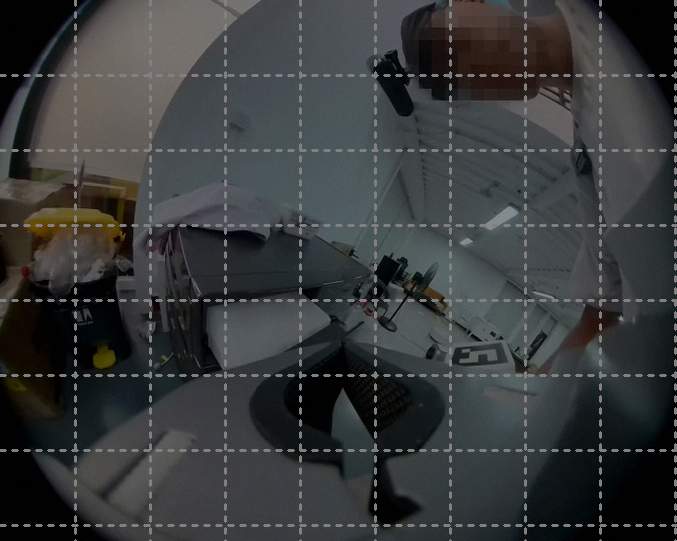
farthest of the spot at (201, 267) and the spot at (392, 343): The spot at (392, 343).
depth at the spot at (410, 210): 14.6 feet.
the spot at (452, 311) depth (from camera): 15.2 feet.
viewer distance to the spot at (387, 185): 7.0 feet.
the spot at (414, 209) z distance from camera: 14.5 feet.
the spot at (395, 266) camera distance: 10.6 feet.
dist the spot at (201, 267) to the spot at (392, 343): 8.8 feet.
